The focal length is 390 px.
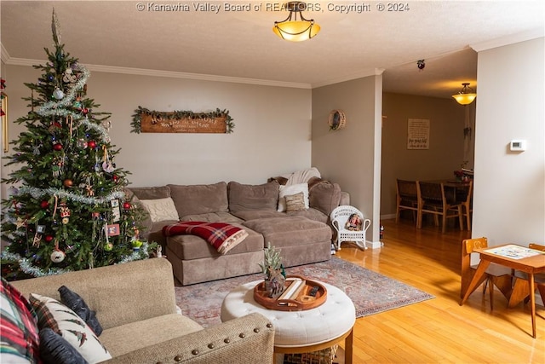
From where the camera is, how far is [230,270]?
158 inches

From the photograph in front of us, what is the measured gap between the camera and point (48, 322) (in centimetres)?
137

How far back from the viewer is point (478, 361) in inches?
97.6

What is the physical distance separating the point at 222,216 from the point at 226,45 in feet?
7.03

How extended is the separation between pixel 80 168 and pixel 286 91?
4.15 meters

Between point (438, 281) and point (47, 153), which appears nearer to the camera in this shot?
point (47, 153)

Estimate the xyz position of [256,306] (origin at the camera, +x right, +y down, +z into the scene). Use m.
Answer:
(-0.09, 0.70, 2.23)

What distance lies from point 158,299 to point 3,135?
294 cm

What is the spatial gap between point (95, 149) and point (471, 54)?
3.92 m

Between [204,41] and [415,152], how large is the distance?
5.21 m

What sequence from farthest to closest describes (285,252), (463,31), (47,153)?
1. (285,252)
2. (463,31)
3. (47,153)

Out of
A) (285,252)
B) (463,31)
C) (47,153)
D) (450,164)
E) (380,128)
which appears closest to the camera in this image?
(47,153)

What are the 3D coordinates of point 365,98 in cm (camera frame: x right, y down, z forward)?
(125, -112, 525)

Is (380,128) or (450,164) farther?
(450,164)

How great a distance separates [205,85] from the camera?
5.56m

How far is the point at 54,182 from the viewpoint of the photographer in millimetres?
2506

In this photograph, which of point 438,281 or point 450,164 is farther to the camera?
point 450,164

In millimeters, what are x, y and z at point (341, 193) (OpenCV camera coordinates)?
(952, 166, 5461)

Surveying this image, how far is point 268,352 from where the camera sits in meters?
1.37

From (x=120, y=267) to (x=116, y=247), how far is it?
0.65m

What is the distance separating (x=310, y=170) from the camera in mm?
6074

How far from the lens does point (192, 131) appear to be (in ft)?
18.1

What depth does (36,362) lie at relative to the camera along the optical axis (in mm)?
1105
